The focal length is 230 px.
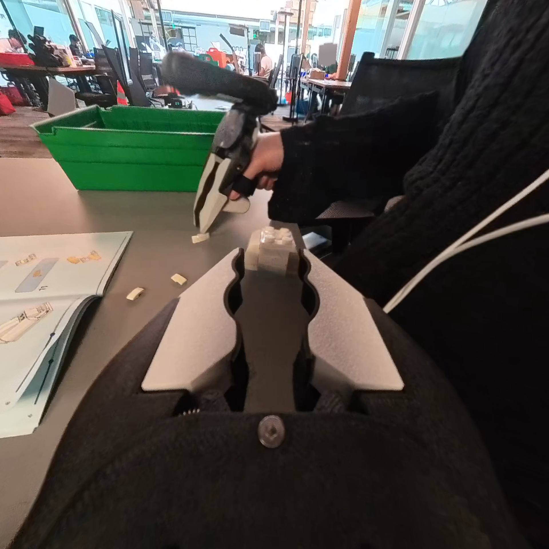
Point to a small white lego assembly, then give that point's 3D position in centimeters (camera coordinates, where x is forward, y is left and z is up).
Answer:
[273,245], at (12.2, 0.0, 1.5)

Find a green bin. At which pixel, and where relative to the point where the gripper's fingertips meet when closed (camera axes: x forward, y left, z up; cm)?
(127,148), offset (22.0, 23.7, 18.9)

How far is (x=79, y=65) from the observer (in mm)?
3348

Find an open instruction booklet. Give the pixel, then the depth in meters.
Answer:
(44, 285), 0.245 meters

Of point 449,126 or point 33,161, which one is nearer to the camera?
point 449,126

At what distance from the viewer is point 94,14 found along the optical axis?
462.7cm

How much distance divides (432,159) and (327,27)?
22.868 feet

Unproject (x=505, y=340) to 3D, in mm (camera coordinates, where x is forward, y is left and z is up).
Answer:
(124, -124, -36)

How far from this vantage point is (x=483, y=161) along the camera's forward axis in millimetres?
145

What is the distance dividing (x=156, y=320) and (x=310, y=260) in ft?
0.25

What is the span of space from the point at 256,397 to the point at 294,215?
24.9cm

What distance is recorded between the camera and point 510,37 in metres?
0.14

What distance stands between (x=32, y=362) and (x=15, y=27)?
713.1 cm

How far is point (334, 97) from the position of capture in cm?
433.8

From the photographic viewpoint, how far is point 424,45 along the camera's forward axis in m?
4.09

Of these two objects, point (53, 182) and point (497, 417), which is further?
point (53, 182)

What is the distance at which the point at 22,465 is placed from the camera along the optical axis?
143 mm

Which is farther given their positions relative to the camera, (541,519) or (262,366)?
(262,366)

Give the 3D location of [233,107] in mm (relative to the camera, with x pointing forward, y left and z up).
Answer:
(285, 51, 206)

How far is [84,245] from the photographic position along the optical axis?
30.1 centimetres
